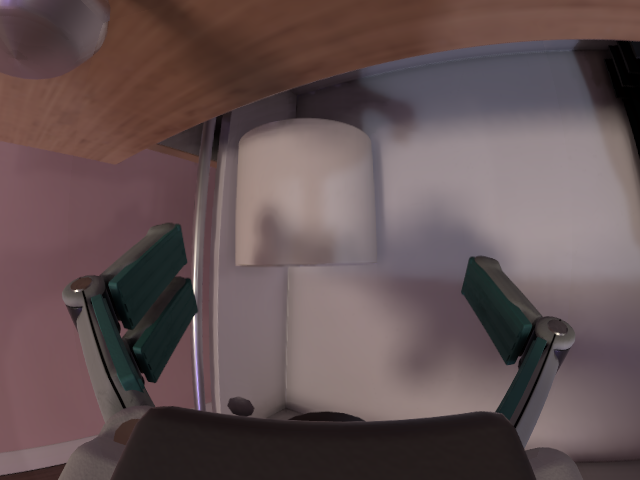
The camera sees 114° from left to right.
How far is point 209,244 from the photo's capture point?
2.576 feet

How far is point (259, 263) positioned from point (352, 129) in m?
0.113

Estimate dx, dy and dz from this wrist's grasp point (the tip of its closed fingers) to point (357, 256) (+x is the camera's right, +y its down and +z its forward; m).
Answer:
(0.022, -0.003, 0.078)

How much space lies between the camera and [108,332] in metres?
0.062

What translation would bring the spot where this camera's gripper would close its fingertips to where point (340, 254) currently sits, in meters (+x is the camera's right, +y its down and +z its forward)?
(0.010, -0.005, 0.070)

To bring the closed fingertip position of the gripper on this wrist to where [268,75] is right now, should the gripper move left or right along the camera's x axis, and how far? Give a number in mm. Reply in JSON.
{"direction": "left", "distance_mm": 22}

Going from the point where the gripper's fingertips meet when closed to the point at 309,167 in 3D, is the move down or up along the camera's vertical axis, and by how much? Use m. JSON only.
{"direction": "up", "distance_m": 0.061}

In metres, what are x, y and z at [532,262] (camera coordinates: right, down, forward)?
(0.162, 0.017, 0.208)

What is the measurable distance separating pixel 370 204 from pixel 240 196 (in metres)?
0.094

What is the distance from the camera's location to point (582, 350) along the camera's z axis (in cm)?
17.7

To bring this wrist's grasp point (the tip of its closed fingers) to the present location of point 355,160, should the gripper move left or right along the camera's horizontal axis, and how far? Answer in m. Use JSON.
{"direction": "right", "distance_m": 0.022}

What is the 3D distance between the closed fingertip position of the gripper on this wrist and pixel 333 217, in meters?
0.077

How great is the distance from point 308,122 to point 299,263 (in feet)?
0.308

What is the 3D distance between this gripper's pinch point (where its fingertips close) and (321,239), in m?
0.069

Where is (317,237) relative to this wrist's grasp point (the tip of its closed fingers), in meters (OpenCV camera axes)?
(-0.005, -0.016, 0.067)

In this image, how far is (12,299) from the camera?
369 millimetres

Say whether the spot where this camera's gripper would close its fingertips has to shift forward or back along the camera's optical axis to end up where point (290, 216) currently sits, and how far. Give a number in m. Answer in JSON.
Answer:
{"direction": "forward", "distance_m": 0.068}

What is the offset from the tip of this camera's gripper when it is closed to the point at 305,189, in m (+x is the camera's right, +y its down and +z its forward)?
(-0.012, -0.046, 0.069)

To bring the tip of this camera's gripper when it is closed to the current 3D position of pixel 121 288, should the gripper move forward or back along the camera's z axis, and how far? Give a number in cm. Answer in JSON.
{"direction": "back", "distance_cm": 5.0}

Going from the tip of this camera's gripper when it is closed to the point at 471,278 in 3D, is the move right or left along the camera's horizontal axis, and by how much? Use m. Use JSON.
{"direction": "right", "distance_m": 0.061}
